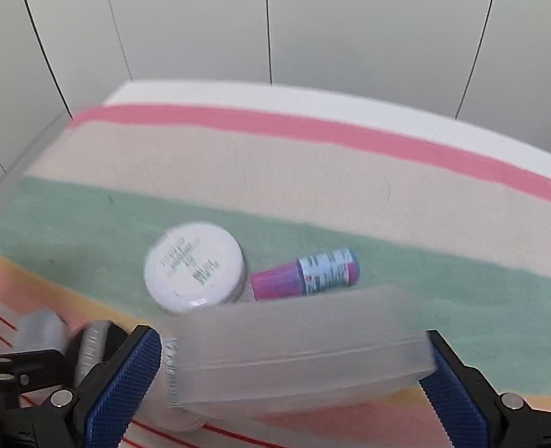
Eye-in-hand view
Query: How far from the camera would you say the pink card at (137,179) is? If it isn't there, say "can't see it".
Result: can't see it
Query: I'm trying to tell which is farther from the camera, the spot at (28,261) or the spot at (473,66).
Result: The spot at (473,66)
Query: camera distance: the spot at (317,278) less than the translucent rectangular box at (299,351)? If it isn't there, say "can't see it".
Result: No
